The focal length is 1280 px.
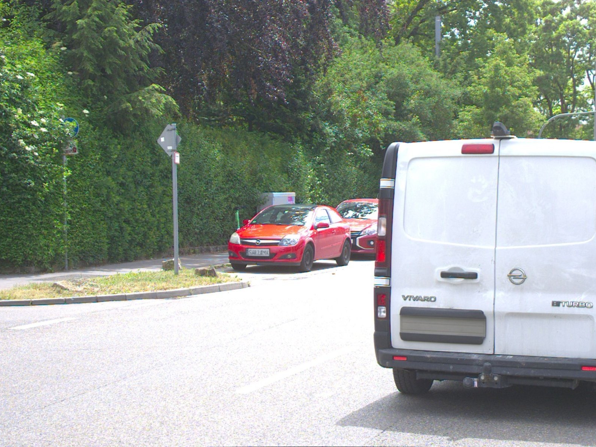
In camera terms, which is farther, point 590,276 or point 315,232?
point 315,232

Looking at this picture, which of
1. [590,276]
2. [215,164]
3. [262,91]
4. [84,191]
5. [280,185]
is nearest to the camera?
[590,276]

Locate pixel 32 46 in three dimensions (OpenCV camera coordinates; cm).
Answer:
(-558, -370, 2688)

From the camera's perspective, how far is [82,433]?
27.0 ft

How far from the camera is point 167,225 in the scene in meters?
29.4

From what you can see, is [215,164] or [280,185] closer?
[215,164]

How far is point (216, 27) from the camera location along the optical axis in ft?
98.5

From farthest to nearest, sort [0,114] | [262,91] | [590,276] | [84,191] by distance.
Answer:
[262,91]
[84,191]
[0,114]
[590,276]

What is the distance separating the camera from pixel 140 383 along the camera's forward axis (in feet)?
34.7

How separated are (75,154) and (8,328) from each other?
1012 cm

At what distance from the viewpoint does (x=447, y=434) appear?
8341 mm

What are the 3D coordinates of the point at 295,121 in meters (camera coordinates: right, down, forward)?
(-0.09, -3.19, 40.16)

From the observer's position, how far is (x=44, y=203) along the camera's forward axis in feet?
81.0

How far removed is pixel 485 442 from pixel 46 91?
18.7 metres

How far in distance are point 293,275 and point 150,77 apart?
614 cm

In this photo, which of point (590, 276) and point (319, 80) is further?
point (319, 80)

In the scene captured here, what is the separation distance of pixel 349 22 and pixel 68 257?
24.2m

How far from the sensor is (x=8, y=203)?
24.2 m

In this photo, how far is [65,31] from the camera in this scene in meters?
32.8

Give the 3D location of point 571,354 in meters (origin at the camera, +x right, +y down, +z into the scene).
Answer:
(1.82, 0.86, 8.46)

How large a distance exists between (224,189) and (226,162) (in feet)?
2.67

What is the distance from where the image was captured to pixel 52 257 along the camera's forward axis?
81.3 ft

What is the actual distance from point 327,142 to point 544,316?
1269 inches
